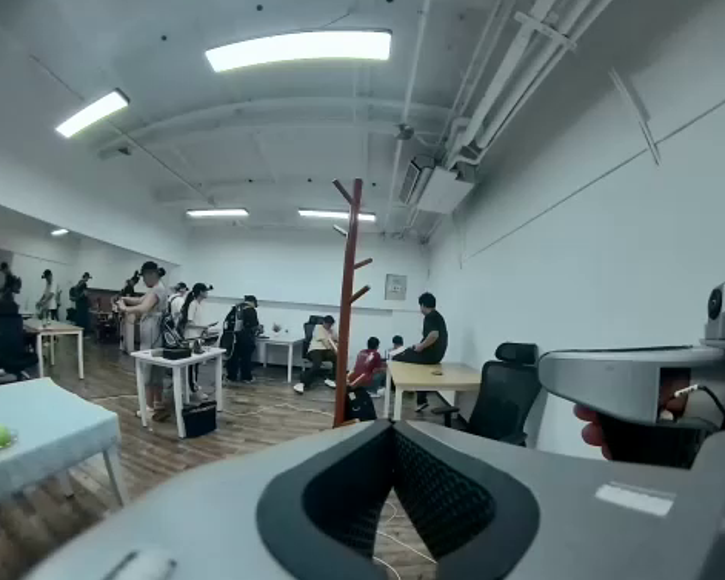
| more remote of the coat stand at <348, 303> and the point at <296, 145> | The point at <296, 145>. |
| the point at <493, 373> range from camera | 5.2 ft. |
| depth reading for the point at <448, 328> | 11.4 ft. |
